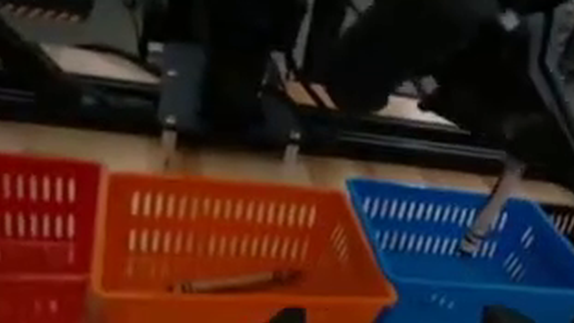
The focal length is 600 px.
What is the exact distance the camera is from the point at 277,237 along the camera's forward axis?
39.7 cm

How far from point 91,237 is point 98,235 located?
0.263 feet

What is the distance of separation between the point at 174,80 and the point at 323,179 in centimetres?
17.0

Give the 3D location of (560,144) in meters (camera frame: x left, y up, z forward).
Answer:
(-0.122, 0.008, 0.260)

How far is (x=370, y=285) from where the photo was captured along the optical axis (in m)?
0.330

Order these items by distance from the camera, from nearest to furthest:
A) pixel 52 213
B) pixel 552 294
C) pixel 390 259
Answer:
pixel 552 294 → pixel 52 213 → pixel 390 259

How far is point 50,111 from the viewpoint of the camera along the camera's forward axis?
51.3 centimetres

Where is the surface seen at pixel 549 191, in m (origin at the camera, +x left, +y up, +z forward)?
(-0.269, -0.029, 0.594)

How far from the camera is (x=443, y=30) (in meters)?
0.196

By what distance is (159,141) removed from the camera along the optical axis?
53.1 centimetres

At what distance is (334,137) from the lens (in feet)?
1.852

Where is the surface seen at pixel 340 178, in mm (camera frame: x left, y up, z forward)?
(-48, -15, 535)

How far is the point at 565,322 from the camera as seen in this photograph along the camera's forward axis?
0.362m

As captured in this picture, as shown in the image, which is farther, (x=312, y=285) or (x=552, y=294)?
(x=312, y=285)

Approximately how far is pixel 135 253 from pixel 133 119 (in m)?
0.178

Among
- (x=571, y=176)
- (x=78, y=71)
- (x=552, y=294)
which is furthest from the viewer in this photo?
(x=78, y=71)

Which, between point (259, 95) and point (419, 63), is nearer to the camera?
point (419, 63)

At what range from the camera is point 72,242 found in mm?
382

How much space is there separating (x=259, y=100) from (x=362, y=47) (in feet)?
1.096

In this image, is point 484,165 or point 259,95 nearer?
point 259,95

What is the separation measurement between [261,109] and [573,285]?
299 mm

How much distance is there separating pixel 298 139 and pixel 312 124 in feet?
0.148

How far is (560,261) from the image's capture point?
15.57 inches
